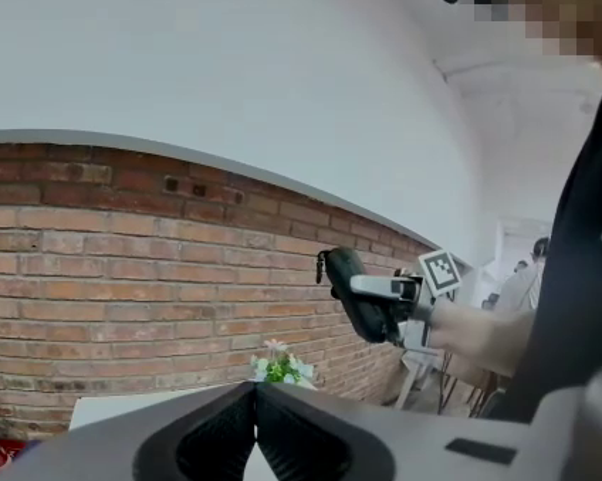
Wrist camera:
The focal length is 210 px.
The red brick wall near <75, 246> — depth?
34.2 cm

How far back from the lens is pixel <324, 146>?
64.5 cm

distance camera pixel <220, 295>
59.9 cm

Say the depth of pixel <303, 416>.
6.6 cm

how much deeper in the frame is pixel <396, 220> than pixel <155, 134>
60.4 cm

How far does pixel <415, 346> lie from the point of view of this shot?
29.7 cm

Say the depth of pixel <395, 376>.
160.7 cm

